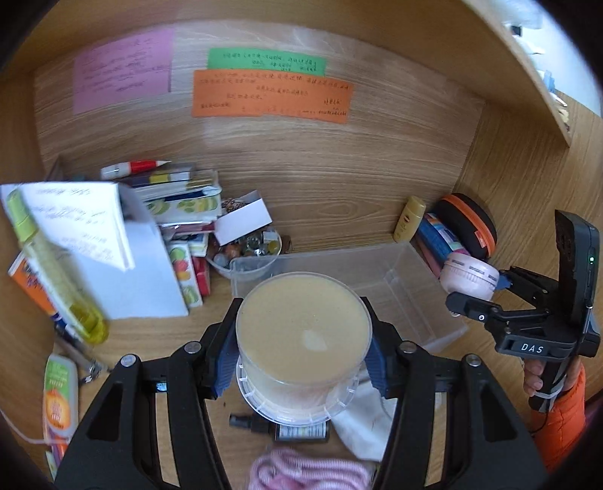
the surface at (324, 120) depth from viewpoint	0.285 m.
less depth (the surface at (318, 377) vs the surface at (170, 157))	The surface at (318, 377).
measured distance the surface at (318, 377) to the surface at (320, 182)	0.318 m.
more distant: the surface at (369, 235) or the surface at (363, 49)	The surface at (369, 235).
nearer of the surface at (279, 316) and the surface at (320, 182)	The surface at (279, 316).
